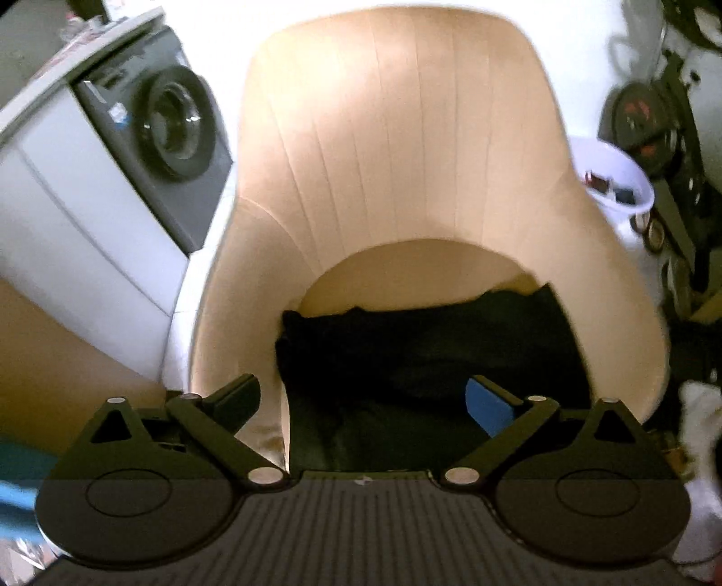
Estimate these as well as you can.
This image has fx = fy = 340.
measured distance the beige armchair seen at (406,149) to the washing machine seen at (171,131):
0.971 metres
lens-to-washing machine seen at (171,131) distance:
0.957 metres
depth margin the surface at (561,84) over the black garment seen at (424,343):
0.717 metres
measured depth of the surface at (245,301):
0.401 metres
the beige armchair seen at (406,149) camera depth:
0.478 metres
